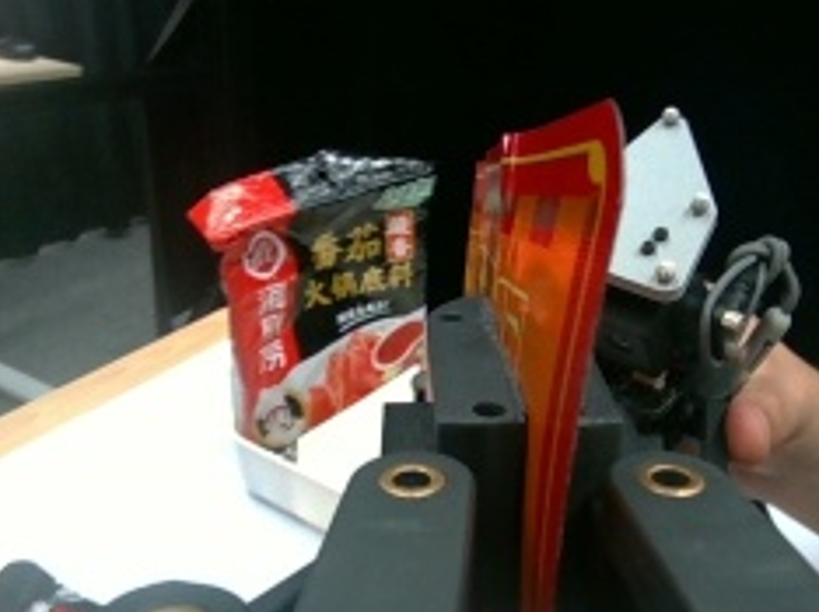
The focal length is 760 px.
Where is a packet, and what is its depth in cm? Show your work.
Pixel: (313, 225)
Edges: (304, 162), (356, 401)
Size in the image = √((356 - 304)² + (401 - 162)²) = 245 px
Actual size ≈ 15.3 cm
Distance from the camera = focal length · actual size / size in the image = 760 · 15.3 / 245 = 47.5 cm
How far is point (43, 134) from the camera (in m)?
2.361
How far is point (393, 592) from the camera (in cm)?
6.1
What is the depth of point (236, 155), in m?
1.366
